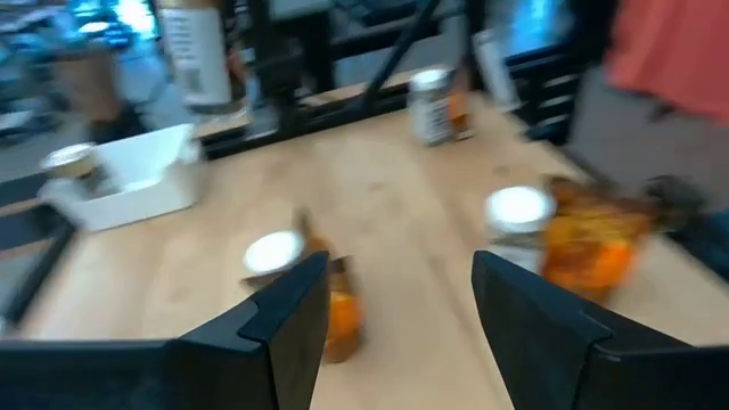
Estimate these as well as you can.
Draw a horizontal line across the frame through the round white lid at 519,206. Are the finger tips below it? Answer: Yes.
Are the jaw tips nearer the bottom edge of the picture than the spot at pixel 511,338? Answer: No.
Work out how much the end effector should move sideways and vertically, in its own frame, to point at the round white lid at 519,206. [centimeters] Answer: 11.1cm right, 4.4cm down.
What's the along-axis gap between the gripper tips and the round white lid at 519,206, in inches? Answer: About 7.2in.
